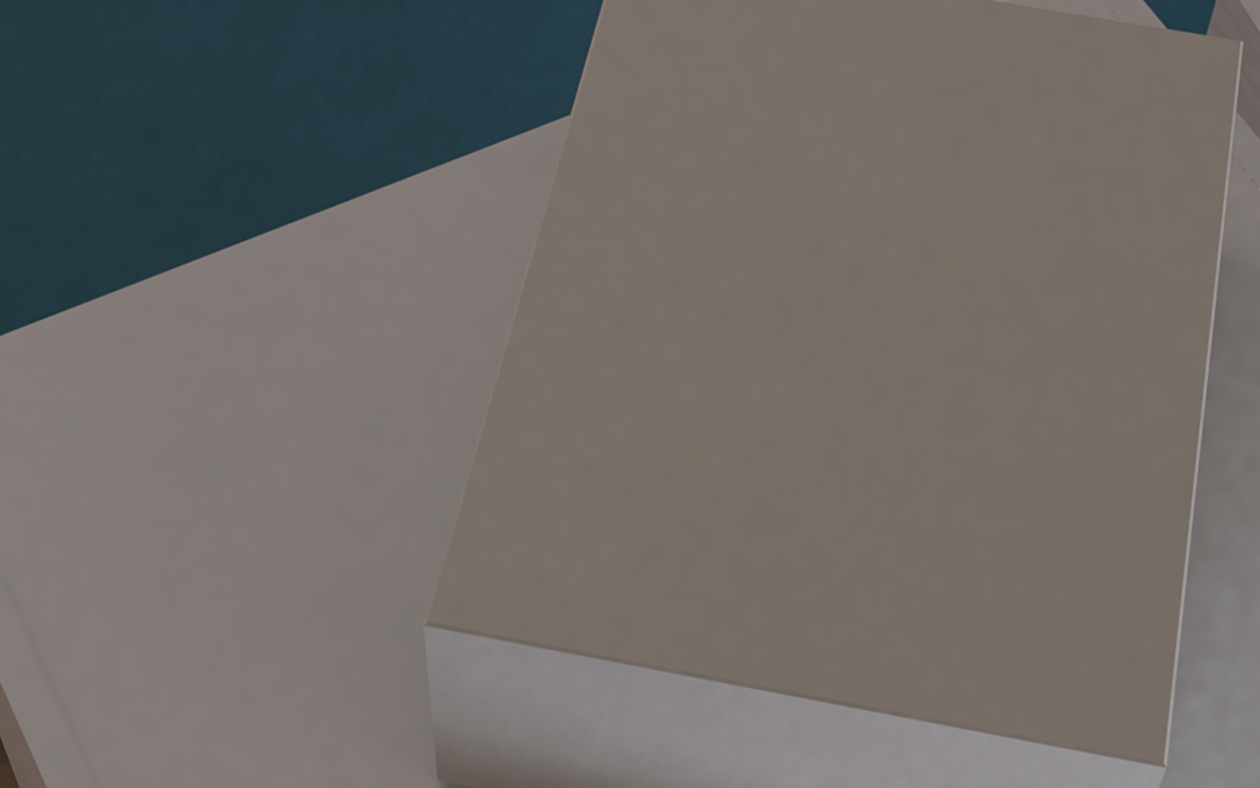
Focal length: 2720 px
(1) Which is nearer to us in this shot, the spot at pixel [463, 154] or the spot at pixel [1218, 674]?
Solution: The spot at pixel [1218, 674] is closer.
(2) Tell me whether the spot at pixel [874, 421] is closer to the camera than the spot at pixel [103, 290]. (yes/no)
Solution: yes
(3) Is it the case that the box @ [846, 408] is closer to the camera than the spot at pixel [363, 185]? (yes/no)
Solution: yes
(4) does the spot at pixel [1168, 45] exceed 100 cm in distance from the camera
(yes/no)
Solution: no
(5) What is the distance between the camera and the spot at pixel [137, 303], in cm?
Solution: Around 77 cm.
